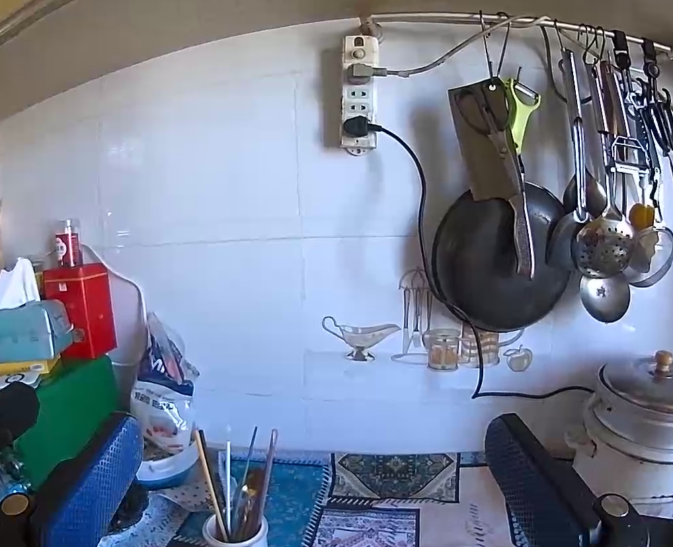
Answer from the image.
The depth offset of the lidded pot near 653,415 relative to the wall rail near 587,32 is -7.5 centimeters.
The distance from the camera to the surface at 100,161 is 73.1 centimeters.
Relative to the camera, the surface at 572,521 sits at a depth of 6.3 centimeters.
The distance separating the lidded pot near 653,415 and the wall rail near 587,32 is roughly 58.1 centimeters.
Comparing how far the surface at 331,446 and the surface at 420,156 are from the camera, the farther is the surface at 331,446.
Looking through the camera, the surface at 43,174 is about 76.5 centimeters away.
